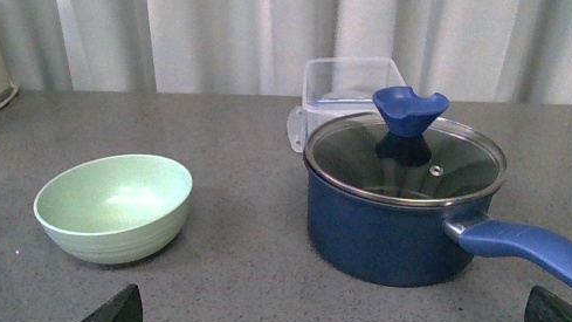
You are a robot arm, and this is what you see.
The side offset from the fingertips to the green bowl @ column 114, row 210 works out to 18.0 cm left.
Looking through the camera, the green bowl @ column 114, row 210 is about 45.9 cm away.
